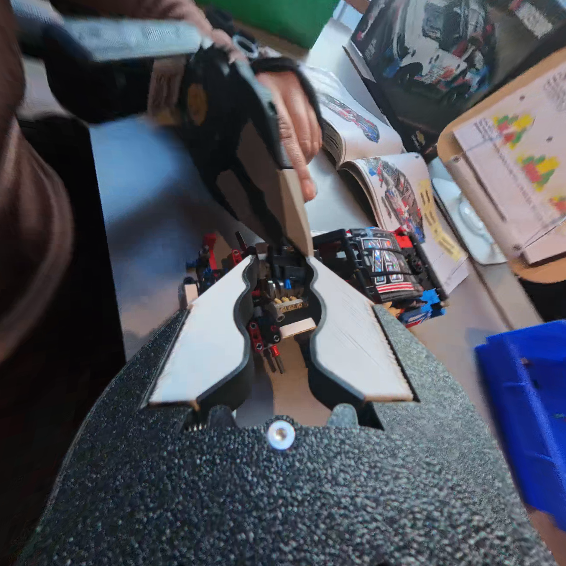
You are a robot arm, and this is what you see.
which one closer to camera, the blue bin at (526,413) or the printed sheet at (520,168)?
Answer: The blue bin.
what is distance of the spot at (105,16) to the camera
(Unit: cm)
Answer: 19.5 cm.
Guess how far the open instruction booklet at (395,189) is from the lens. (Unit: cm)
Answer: 38.7 cm.
